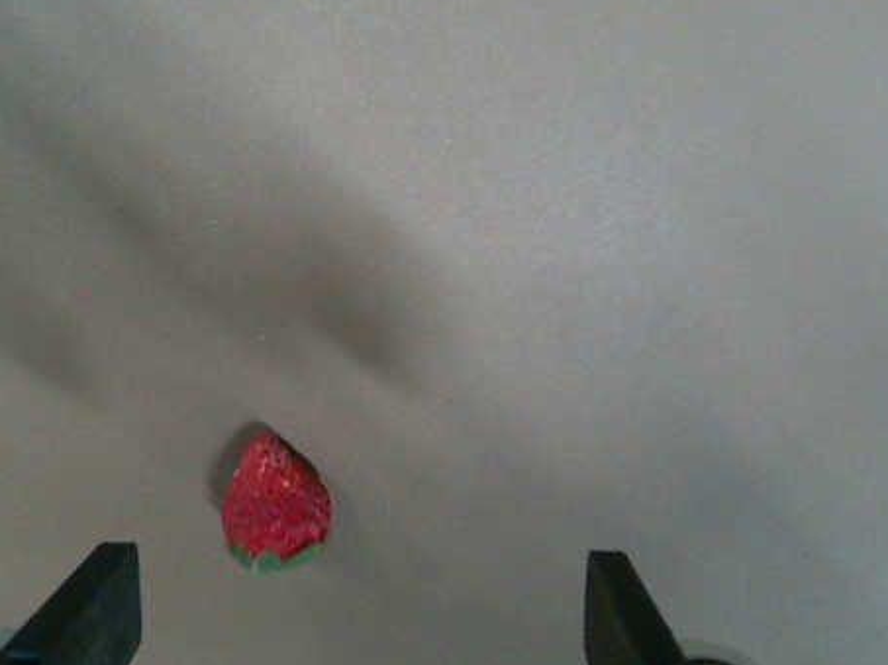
Planning a pinch grasp on the red strawberry: how wide is it, in cm? Leave out the unit.
3.2

distance from camera to the red strawberry, in cm? Leave out the unit.
21.5

